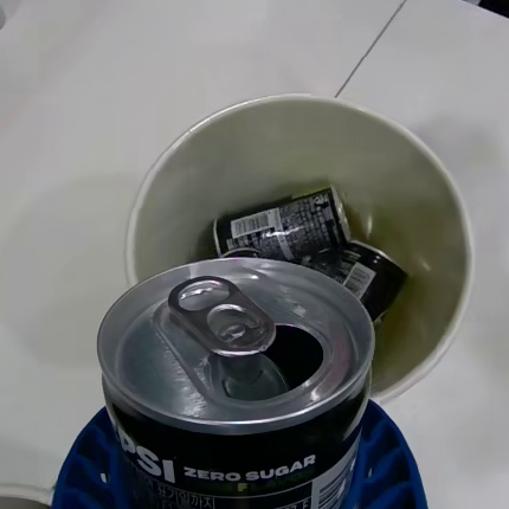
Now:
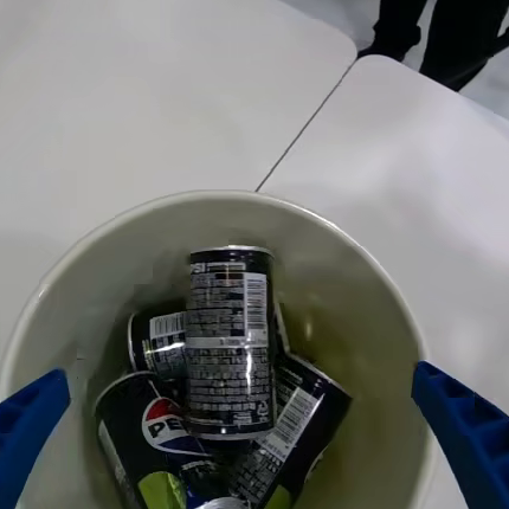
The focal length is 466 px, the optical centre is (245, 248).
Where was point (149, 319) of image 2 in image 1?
[230, 221]
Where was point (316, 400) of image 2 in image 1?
[373, 272]
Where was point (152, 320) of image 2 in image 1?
[232, 222]
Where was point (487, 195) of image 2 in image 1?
out of view
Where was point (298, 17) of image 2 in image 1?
out of view
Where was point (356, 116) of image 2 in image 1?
[410, 52]
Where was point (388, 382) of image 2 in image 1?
[437, 251]
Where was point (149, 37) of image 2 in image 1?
out of view
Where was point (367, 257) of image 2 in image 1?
[415, 143]
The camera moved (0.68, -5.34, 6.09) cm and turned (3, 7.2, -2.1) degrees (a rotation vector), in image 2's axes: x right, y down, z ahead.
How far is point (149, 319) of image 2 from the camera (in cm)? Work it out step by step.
Same point in image 1: (230, 221)
Lens distortion: small
With the camera's turn undone = (230, 221) rotated by (-3, -7.2, 2.1) degrees = (171, 244)
Disparity in y = 244 - 319 = -75 px
Pixels from centre = 244 - 248 = -4 px
Depth = (focal length * move down - pixels from centre * move ahead) / disparity = (466 * (-5.34) - (-4) * 6.09) / (-75) = (-2488.44 - (-24.36)) / (-75) = -2464.08 / (-75) = 32.9 cm
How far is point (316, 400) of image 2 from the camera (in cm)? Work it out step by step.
Same point in image 1: (373, 272)
Lens distortion: small
With the camera's turn undone = (373, 272) rotated by (-3, -7.2, 2.1) degrees = (311, 299)
Disparity in y = 299 - 400 = -101 px
Pixels from centre = 299 - 248 = 51 px
Depth = (focal length * move down - pixels from centre * move ahead) / disparity = (466 * (-5.34) - 51 * 6.09) / (-101) = (-2488.44 - 310.59) / (-101) = -2799.03 / (-101) = 27.7 cm
